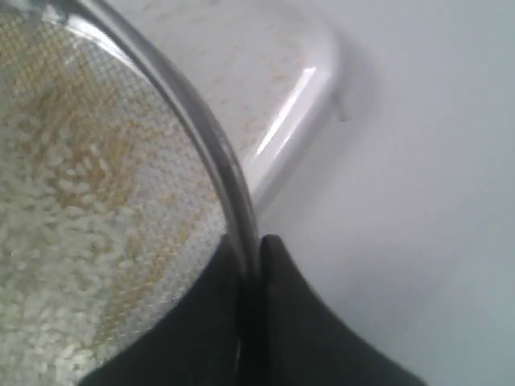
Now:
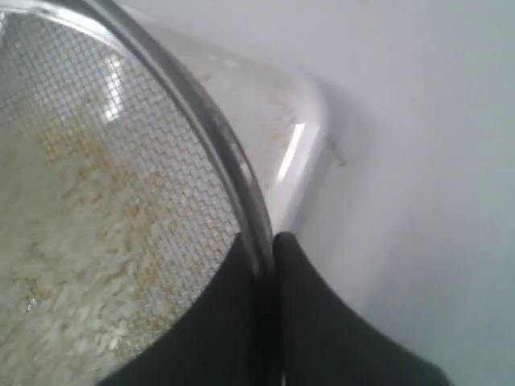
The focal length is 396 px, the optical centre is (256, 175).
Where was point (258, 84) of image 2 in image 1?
[269, 19]
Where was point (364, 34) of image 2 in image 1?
out of view
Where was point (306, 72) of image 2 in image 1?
[322, 15]
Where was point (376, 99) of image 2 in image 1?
[389, 56]
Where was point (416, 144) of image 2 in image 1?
[419, 110]
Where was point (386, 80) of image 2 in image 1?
[402, 38]
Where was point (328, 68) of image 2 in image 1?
[345, 15]
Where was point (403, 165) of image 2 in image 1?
[402, 129]
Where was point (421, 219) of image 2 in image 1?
[409, 186]
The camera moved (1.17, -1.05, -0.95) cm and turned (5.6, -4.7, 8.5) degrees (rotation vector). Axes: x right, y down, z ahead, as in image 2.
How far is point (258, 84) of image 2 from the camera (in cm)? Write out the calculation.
In image 1: (269, 19)
Lens distortion: small
With the camera's turn undone = (269, 19) rotated by (-5.6, 4.7, -8.5) degrees = (281, 59)
Parallax in y = 59 - 84 = -25 px
Pixels from centre = 59 - 175 = -116 px
Depth = (focal length * move down - pixels from centre * move ahead) / parallax = (396 * (-1.05) - (-116) * (-0.95)) / (-25) = (-415.8 - 110.2) / (-25) = -526 / (-25) = 21.0 cm
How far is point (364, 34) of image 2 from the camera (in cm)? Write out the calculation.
In image 1: out of view, so can't triangulate
Estimated depth ≈ 21.4 cm
